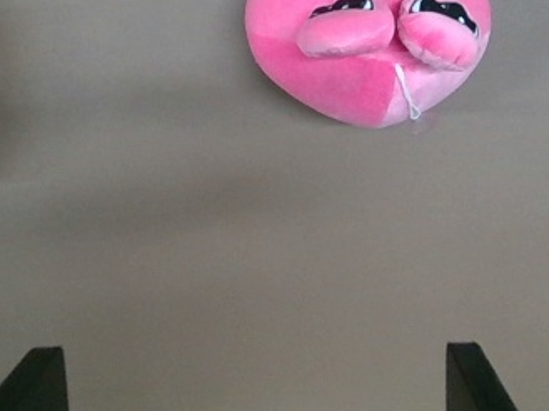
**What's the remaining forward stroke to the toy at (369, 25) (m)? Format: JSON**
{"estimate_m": 0.242}

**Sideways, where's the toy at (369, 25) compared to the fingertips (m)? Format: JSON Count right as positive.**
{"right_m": 0.056}

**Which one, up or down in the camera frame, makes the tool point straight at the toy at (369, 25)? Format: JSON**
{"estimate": "up"}

